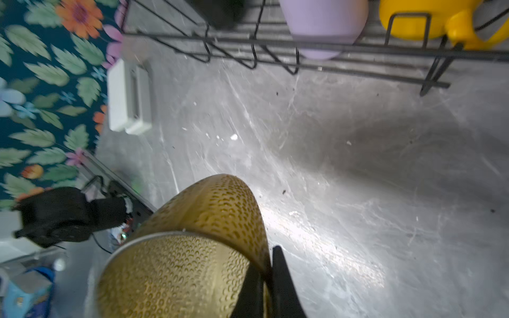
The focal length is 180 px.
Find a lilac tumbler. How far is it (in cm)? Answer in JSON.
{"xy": [329, 21], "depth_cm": 16.5}
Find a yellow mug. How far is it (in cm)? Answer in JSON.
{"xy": [451, 12], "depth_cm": 13.7}
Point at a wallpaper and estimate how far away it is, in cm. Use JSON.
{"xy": [61, 38], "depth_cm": 47.1}
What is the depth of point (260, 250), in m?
0.080
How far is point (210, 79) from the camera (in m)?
0.336
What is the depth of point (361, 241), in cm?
20.7
